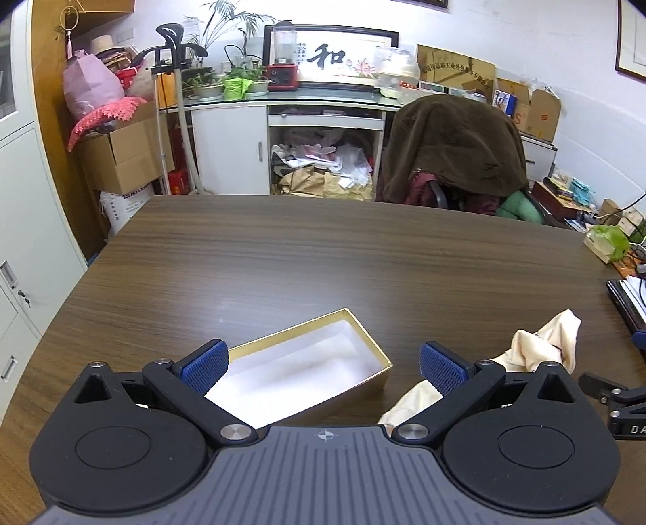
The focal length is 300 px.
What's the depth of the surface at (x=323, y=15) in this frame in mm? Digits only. 1480
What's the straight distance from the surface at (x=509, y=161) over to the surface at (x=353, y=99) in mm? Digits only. 885
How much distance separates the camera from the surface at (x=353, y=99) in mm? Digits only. 1455
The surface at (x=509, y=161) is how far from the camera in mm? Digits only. 1060
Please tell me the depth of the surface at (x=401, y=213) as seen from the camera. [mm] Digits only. 606
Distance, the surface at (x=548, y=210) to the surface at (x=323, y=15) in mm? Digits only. 1816
